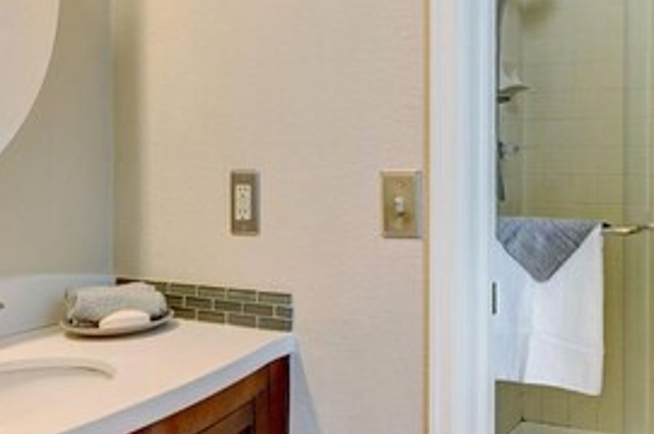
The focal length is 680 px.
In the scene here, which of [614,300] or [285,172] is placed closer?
[285,172]

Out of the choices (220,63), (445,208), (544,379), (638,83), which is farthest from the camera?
(638,83)

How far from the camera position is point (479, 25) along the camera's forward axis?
116 cm

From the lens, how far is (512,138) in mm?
2488

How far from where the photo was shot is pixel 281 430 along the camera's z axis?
4.45 ft

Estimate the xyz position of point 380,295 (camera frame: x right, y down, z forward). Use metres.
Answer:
(0.11, 0.14, 1.26)

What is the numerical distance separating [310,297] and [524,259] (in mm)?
937

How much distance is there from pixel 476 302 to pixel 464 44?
1.51ft

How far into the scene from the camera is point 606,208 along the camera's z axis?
7.80 ft

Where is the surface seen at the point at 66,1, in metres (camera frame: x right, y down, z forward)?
(-0.53, -0.46, 1.52)

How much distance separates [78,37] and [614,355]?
1978 millimetres

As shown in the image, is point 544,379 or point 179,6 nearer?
point 179,6

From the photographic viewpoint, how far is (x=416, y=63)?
119 cm

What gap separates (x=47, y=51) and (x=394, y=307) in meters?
0.85

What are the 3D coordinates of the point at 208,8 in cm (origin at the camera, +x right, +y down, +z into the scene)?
(-23, -43, 144)

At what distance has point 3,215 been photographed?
145cm

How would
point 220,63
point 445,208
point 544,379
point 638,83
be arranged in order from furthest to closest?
point 638,83
point 544,379
point 220,63
point 445,208

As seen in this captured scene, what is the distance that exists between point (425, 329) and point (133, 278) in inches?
28.2

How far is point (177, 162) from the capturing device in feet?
5.00

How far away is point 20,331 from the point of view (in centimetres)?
148

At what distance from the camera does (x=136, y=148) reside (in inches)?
62.5

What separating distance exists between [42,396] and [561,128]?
191 centimetres

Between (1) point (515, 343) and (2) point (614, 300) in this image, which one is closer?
(1) point (515, 343)
